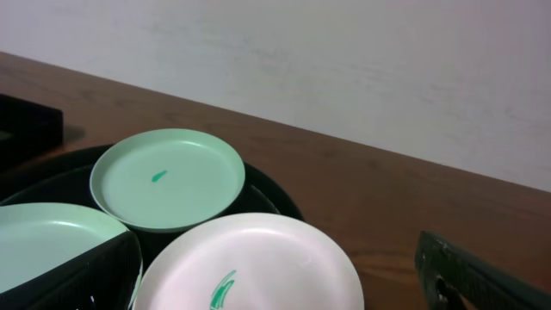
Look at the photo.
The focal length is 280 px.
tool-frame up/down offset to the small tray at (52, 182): down by 10.0 centimeters
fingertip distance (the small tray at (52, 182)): 36.1 centimeters
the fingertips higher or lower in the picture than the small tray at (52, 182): lower
